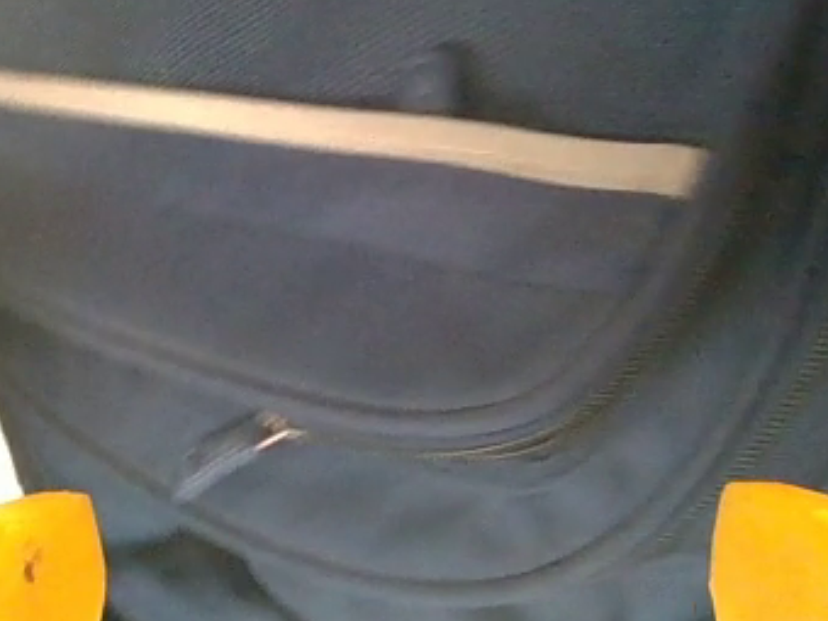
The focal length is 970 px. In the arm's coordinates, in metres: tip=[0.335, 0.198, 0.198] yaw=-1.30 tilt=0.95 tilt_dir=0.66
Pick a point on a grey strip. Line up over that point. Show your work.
Grey strip: pixel (624, 166)
Spot straight below the gripper: (668, 551)
Gap right in the picture ≈ 0.006 m (measured in the arm's xy plane; from this camera angle, the point appears left of the landing spot)
Gap up in the picture ≈ 0.067 m
Picture right, in the arm's axes = (cos(yaw), sin(yaw)) = (cos(-1.30), sin(-1.30)) = (0.267, -0.964)
Picture up, in the arm's axes = (-sin(yaw), cos(yaw)) = (0.964, 0.267)
Move = gap right × picture right + gap up × picture up = 0.006 × (0.267, -0.964) + 0.067 × (0.964, 0.267) = (0.066, 0.012) m
Target = tip + move = (0.335, 0.198) + (0.066, 0.012) = (0.401, 0.210) m
Length of the move = √(0.066² + 0.012²) = 0.067 m
Already lined up (within 0.02 m)? 0.067 ≥ 0.02, so no
